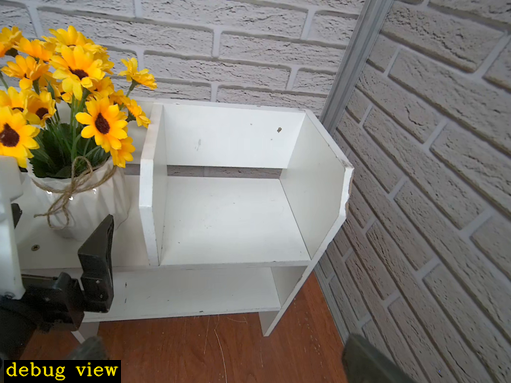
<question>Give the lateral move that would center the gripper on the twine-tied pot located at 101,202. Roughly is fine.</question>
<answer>left 5 inches</answer>
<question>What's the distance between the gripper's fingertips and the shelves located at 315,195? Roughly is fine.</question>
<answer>roughly 9 inches</answer>
